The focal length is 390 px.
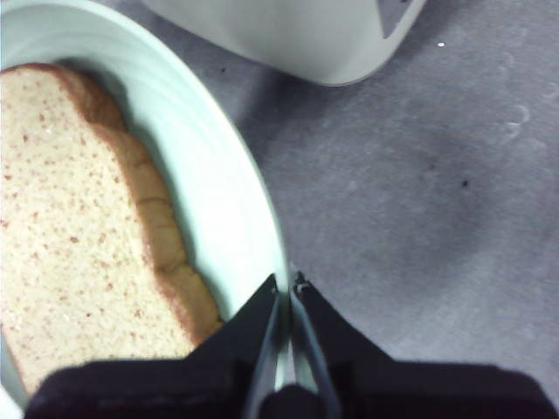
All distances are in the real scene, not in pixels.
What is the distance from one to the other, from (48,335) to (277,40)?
20.3cm

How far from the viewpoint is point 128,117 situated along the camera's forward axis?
168mm

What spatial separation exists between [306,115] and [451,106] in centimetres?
10.6

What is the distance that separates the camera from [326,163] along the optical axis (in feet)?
0.99

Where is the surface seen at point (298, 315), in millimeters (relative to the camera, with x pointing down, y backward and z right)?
(28, -104, 3)

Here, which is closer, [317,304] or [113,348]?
[317,304]

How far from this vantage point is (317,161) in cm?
30.6

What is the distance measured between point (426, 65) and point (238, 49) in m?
0.14

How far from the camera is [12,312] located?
19.9cm

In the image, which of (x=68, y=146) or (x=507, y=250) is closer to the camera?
(x=68, y=146)

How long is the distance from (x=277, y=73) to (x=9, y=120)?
207 mm

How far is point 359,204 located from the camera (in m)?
0.29

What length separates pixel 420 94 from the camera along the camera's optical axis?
0.29m

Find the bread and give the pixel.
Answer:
(79,219)

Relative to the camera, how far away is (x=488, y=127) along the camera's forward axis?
0.27m

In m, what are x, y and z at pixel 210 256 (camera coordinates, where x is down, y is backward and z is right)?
(0.021, -0.168, -0.033)

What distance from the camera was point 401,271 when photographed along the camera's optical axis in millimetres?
276

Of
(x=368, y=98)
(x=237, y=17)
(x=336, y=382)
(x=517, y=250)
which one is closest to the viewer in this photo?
(x=336, y=382)
